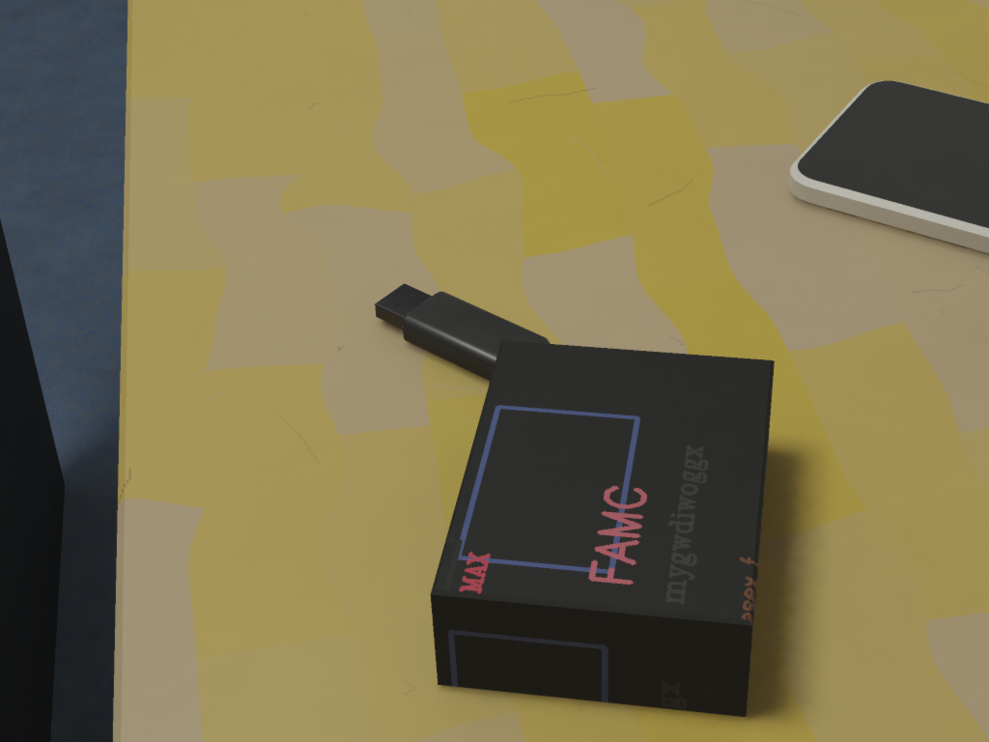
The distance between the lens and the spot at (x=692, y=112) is 567 millimetres.
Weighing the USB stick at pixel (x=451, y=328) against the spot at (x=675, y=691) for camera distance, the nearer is the spot at (x=675, y=691).
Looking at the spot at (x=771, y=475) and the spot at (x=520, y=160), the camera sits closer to the spot at (x=771, y=475).
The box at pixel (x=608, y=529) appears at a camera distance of 376 millimetres.
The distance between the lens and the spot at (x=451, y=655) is 374 millimetres.
